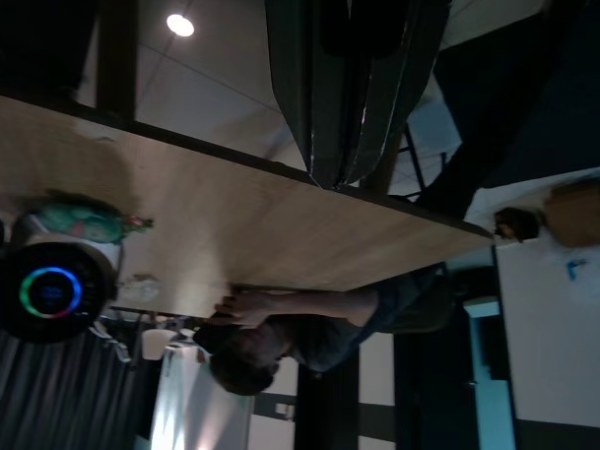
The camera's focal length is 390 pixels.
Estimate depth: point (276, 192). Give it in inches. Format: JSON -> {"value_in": 18.6}
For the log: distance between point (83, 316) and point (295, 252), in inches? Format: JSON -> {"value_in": 13.2}
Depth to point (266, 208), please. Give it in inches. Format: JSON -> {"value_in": 20.2}
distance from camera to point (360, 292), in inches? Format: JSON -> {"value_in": 38.0}
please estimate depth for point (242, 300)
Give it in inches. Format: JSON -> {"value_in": 37.0}
